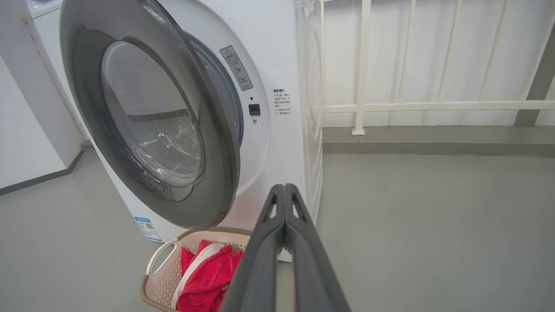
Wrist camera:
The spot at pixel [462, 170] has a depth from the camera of 0.919 meters.
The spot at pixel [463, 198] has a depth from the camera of 0.767 meters.
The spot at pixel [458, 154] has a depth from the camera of 1.033 meters.
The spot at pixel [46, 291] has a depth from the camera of 0.609 meters.
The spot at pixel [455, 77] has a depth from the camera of 1.031 meters.
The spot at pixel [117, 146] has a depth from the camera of 0.530 meters.
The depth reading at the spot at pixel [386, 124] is 1.255 meters.
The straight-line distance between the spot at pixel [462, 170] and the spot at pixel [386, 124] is 0.455 meters.
